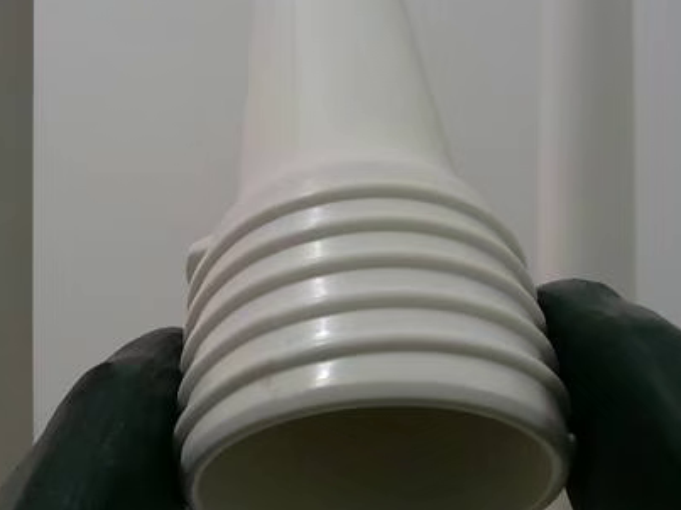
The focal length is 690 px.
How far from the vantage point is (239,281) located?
7.6cm

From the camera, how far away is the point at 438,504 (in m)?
0.087

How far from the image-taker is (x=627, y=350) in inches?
2.77

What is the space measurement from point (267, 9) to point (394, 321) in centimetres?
7.0

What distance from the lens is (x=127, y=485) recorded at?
0.206ft

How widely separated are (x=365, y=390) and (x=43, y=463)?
0.102 ft

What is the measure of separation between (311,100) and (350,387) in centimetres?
4.8

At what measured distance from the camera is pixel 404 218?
0.247 ft

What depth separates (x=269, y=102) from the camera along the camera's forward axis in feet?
0.335

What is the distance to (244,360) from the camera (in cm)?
6.9

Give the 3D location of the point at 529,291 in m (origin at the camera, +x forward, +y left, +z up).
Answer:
(0.085, -0.023, -0.005)

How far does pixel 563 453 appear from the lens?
0.238 feet

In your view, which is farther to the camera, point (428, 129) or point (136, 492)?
point (428, 129)

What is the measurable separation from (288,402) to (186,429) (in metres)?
0.015

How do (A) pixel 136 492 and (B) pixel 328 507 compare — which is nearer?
(A) pixel 136 492

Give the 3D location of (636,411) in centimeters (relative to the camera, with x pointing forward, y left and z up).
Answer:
(6.5, -2.8, -1.5)

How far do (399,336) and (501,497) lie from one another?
0.031m

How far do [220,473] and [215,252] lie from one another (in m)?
0.026

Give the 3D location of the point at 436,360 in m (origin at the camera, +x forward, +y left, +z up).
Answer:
(0.066, -0.009, -0.010)

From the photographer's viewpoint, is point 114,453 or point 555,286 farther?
point 555,286

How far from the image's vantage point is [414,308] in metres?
0.069
